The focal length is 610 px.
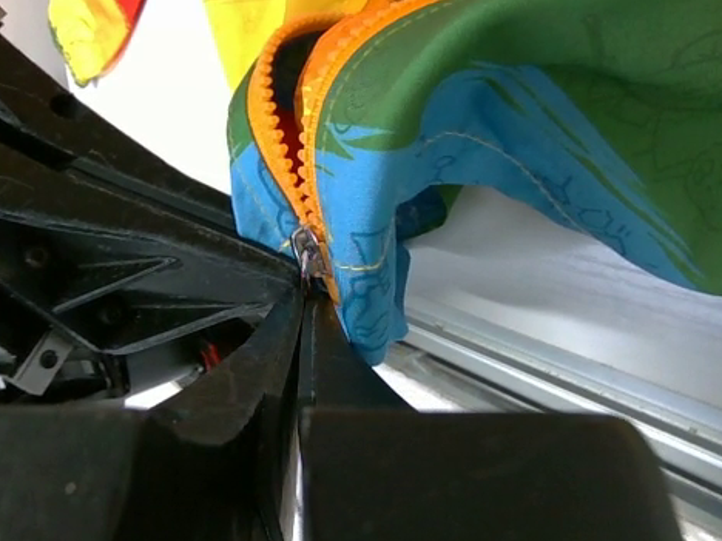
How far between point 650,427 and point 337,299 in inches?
4.82

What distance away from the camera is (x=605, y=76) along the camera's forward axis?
0.103 m

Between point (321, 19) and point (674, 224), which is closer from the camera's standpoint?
point (674, 224)

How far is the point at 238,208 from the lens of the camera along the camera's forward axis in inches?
5.85

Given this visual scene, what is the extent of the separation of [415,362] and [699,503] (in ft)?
0.385

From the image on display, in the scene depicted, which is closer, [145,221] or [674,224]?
[674,224]

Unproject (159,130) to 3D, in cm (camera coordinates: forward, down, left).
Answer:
(42.1, -10.0, 14.4)

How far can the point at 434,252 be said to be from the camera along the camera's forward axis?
245 mm

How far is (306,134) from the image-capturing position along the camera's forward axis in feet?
0.409

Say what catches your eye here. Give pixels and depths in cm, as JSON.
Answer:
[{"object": "slider", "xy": [313, 309], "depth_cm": 13.0}]

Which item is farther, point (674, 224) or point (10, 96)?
point (10, 96)

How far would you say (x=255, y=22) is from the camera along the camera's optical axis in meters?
0.271

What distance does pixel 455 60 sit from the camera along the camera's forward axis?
95 millimetres

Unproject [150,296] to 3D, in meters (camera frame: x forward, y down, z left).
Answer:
(0.179, 0.008, 0.063)

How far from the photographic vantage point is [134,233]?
146 mm

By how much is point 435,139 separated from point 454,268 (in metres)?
0.130

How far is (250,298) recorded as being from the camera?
0.161 meters

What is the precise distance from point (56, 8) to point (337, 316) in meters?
0.498
